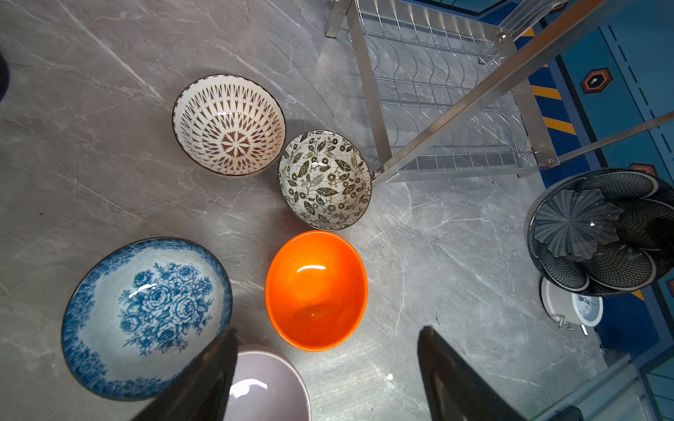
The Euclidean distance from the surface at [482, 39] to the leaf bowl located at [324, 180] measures 465mm.
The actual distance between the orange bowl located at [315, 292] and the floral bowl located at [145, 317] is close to 170mm.
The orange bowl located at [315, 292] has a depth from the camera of 282mm.
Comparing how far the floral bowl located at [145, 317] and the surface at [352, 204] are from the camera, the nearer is the floral bowl located at [145, 317].
